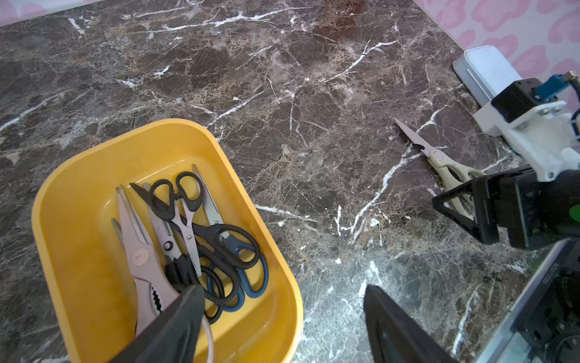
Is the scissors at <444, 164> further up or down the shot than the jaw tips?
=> Up
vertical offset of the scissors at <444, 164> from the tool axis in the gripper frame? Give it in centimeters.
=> 3.0cm down
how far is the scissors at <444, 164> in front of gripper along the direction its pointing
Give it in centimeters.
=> Approximately 22.1cm
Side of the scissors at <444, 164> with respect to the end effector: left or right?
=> Right
